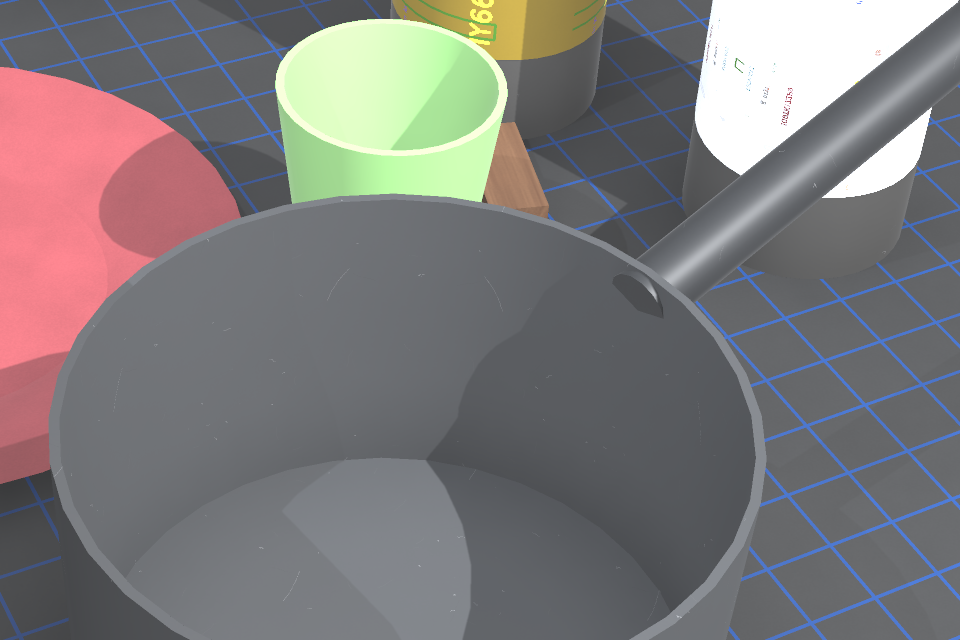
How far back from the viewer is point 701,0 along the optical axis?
1.012 meters

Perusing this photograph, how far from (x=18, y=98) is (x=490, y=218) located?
0.896ft

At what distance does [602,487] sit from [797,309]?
0.146 meters

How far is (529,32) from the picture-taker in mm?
891

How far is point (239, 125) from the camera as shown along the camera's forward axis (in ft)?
3.020

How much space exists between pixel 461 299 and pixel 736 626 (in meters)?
0.139

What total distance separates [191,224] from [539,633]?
225mm

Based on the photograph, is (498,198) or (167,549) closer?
(167,549)

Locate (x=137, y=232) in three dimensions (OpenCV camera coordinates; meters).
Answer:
(-0.129, -0.033, 0.853)

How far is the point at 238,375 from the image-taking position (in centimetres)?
73.2

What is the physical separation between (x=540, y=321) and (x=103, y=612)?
191mm

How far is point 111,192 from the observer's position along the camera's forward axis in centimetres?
86.9

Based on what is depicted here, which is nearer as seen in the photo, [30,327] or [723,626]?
[723,626]

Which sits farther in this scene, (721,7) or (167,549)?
(721,7)

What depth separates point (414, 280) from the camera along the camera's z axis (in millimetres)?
729

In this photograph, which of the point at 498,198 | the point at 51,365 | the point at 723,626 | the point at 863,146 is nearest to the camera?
the point at 723,626

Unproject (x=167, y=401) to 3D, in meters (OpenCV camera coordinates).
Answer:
(-0.098, 0.026, 0.713)

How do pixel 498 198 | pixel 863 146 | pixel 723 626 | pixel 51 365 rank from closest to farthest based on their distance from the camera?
pixel 723 626 < pixel 863 146 < pixel 51 365 < pixel 498 198

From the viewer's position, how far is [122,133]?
0.888 meters

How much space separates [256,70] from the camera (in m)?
0.950

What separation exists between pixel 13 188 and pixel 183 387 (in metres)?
0.194

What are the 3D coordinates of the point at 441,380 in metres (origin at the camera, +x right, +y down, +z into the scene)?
(-0.013, 0.020, 0.756)

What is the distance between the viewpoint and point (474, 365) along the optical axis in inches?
29.48
